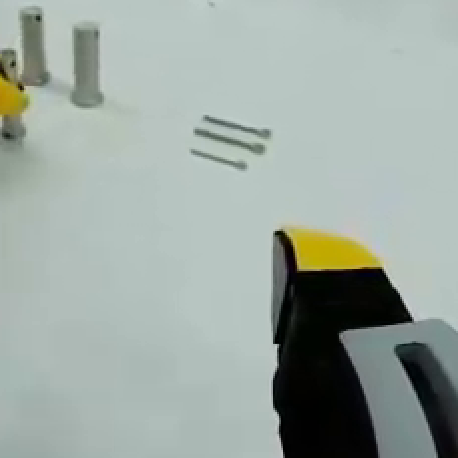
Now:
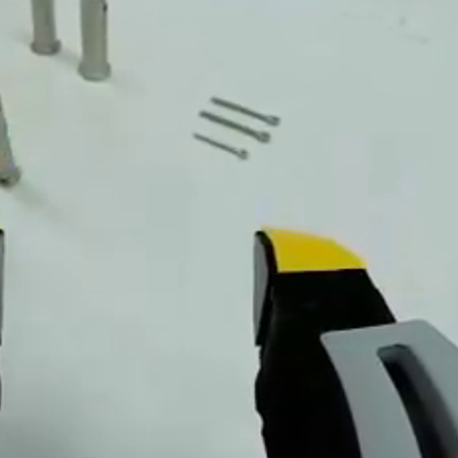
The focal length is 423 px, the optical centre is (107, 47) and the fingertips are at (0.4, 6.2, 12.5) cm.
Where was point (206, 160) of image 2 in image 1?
[204, 173]
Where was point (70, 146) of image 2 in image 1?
[70, 167]
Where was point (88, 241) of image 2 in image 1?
[96, 254]
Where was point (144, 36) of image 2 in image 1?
[130, 65]
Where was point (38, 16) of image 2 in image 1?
[29, 48]
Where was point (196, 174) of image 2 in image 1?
[194, 187]
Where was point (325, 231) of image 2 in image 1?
[340, 231]
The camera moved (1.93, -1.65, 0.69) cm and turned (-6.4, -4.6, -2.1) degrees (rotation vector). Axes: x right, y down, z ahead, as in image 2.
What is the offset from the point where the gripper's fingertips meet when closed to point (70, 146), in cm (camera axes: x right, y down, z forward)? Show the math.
Match in image 1: (70, 167)
Lens distortion: small
Corrected for the turn = (70, 167) rotated by (6.4, 4.6, 2.1) degrees = (101, 116)
Parallax in x = 101 - 70 = 31 px
Pixels from centre = 101 - 107 = -6 px
Depth = (focal length * move right - pixels from centre * move ahead) / parallax = (423 * 1.93 - (-6) * 0.69) / 31 = (816.39 - (-4.14)) / 31 = 820.53 / 31 = 26.5 cm
Right of the camera = (x - centre x) * depth / focal length = (70 - 107) * 26.5 / 423 = -2.3 cm
Down from the camera = (y - centre y) * depth / focal length = (146 - 47) * 26.5 / 423 = 6.2 cm
Offset = (right, down, depth) - fingertips = (-2.3, 6.2, 26.5) - (0.4, 6.2, 12.5) = (-2.7, 0.0, 14.0) cm
Between the fingers? no
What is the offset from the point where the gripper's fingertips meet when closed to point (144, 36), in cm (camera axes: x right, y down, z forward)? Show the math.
Match in image 1: (130, 65)
Lens distortion: small
Corrected for the turn = (130, 65) rotated by (6.4, 4.6, 2.1) degrees = (165, 19)
Parallax in x = 165 - 144 = 21 px
Pixels from centre = 165 - 107 = 58 px
Depth = (focal length * move right - pixels from centre * move ahead) / parallax = (423 * 1.93 - 58 * 0.69) / 21 = (816.39 - 40.02) / 21 = 776.37 / 21 = 37.0 cm
Right of the camera = (x - centre x) * depth / focal length = (144 - 107) * 37.0 / 423 = 3.2 cm
Down from the camera = (y - centre y) * depth / focal length = (36 - 47) * 37.0 / 423 = -1.0 cm
Offset = (right, down, depth) - fingertips = (3.2, -1.0, 37.0) - (0.4, 6.2, 12.5) = (2.8, -7.2, 24.5) cm
Between the fingers? no
